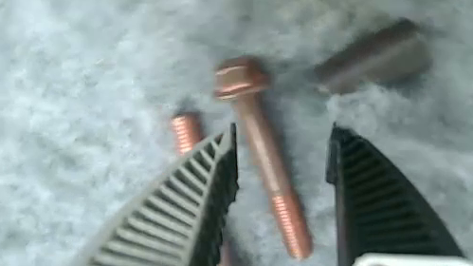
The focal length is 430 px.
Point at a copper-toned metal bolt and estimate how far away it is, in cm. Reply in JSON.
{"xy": [242, 79], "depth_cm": 13.6}
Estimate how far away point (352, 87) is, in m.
0.130
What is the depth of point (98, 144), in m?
0.153
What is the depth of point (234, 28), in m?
0.141
